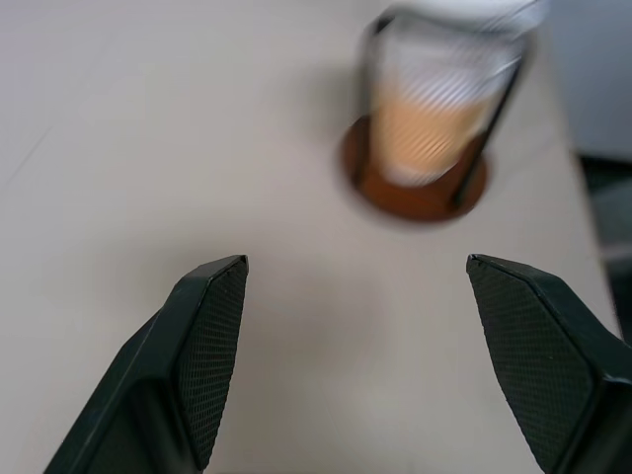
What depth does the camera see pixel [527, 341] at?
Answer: 0.075 m
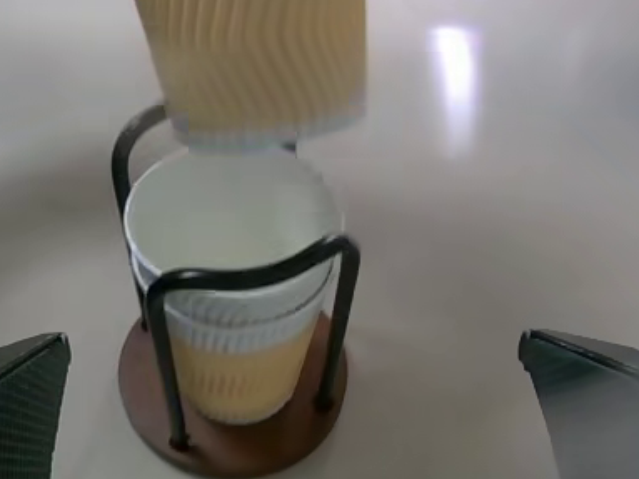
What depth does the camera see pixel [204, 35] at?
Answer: 0.160 m
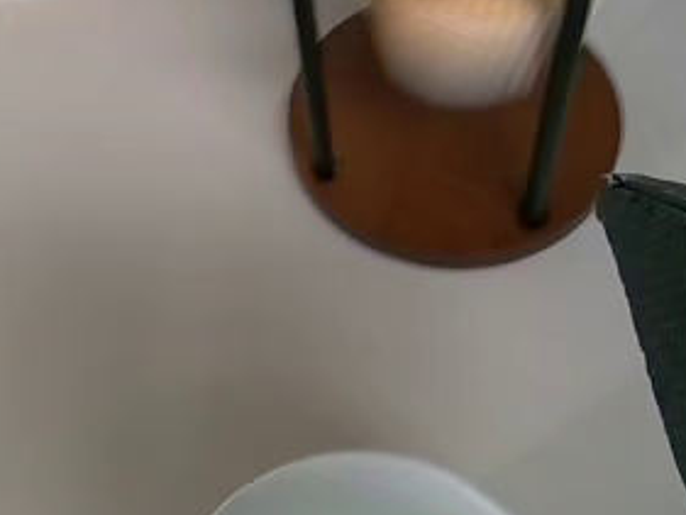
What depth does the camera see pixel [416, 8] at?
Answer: 0.263 m
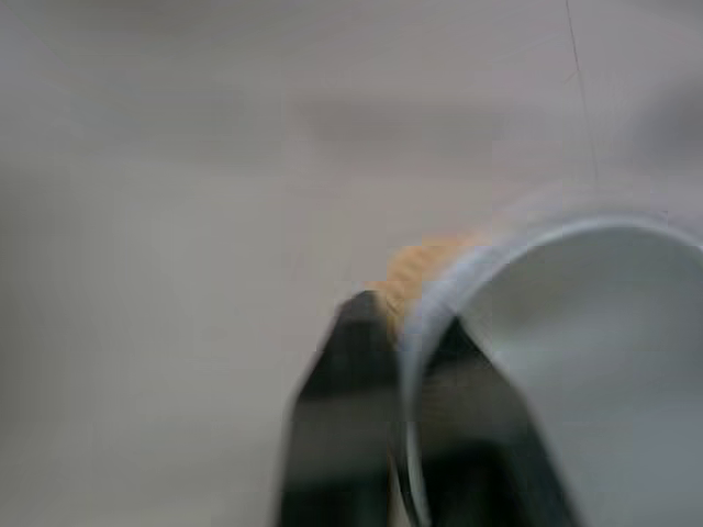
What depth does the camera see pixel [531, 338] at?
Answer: 0.096 m
